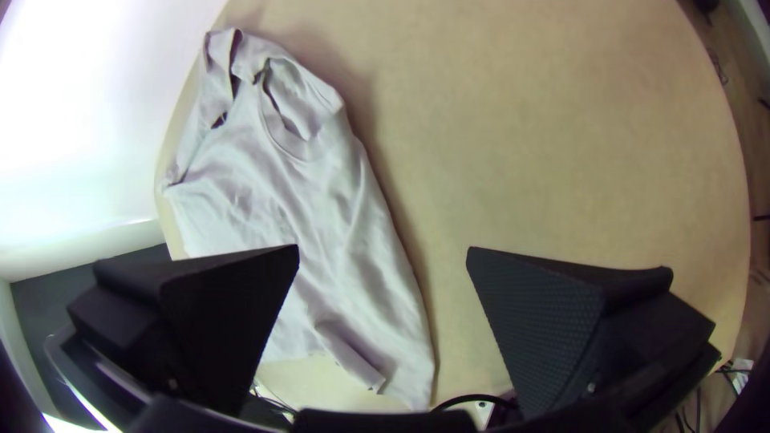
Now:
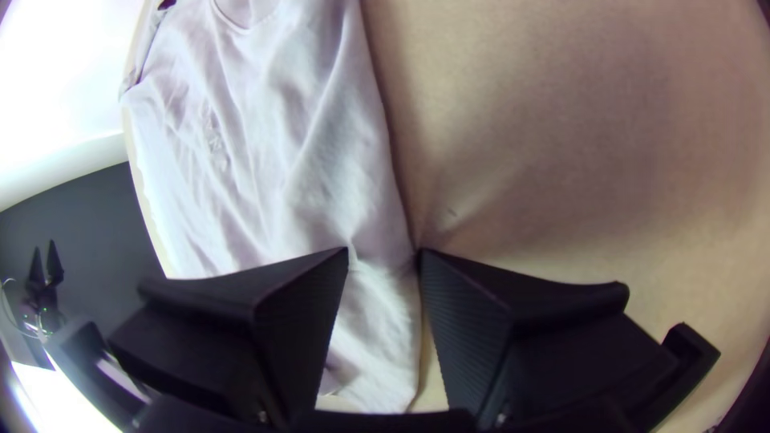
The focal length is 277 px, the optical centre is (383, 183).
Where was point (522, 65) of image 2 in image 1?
[440, 172]
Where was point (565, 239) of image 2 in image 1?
[478, 245]
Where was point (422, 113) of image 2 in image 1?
[403, 201]
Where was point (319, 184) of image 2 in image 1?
[360, 240]
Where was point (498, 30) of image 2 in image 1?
[428, 158]
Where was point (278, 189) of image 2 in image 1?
[336, 248]
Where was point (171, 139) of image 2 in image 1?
[236, 227]
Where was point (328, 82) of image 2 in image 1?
[358, 192]
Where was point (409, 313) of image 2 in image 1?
[415, 300]
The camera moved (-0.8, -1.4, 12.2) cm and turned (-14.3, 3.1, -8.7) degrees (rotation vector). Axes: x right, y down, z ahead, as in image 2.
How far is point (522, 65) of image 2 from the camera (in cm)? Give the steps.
Same point in image 1: (440, 172)
Lens distortion: too large to triangulate
Depth ≈ 7.4 cm
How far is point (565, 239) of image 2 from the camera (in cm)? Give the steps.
Same point in image 1: (478, 245)
Lens distortion: too large to triangulate
Depth ≈ 8.1 cm
